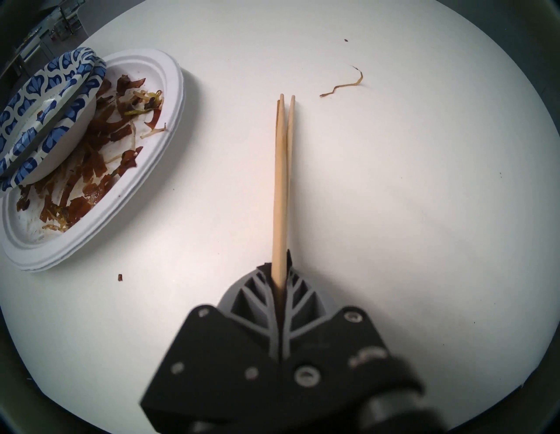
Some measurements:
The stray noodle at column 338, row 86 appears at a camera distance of 19.0 cm.
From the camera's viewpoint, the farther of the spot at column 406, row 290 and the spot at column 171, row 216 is the spot at column 171, row 216.
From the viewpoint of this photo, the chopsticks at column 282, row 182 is 13.1 cm away.
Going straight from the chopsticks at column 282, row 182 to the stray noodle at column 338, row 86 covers 12.9 cm.
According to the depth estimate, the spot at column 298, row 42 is 22.5 cm from the camera.
